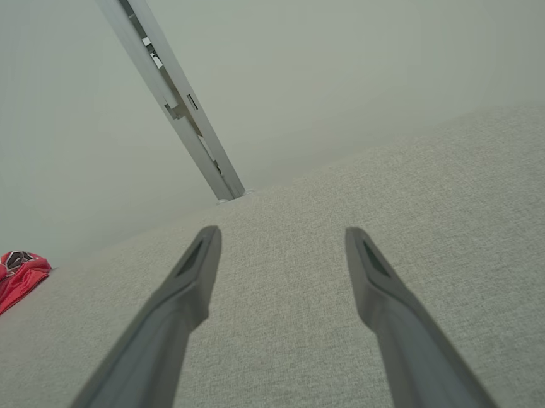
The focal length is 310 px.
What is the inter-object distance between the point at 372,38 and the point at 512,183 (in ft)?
1.560

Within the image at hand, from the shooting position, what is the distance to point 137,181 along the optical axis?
77.5 cm

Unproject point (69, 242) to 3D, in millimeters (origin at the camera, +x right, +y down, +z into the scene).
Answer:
(-577, 108, 866)

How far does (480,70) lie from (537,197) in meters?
0.548

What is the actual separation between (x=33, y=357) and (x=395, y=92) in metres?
0.764

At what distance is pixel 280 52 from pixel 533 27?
523mm

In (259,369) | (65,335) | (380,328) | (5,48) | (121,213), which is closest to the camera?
(380,328)

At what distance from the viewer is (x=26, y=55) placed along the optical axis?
0.623 m

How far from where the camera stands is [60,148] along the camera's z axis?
0.728 metres

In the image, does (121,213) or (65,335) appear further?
(121,213)

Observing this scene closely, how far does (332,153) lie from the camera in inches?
29.46

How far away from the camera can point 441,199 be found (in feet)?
0.943

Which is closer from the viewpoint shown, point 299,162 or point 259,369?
point 259,369

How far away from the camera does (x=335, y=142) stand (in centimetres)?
73.6

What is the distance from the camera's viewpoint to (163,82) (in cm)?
66.5

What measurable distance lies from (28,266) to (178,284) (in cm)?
61.5

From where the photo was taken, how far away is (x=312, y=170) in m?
0.461

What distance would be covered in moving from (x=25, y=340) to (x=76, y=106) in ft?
1.677

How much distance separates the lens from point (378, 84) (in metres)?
0.671

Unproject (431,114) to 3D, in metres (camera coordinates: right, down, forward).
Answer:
(0.362, -0.205, 0.705)

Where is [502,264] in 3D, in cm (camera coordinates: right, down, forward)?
(16.0, 4.2, 21.2)

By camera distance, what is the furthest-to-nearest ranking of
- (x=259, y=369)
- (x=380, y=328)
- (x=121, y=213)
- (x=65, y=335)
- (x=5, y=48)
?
(x=121, y=213) → (x=5, y=48) → (x=65, y=335) → (x=259, y=369) → (x=380, y=328)

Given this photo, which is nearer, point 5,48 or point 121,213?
point 5,48
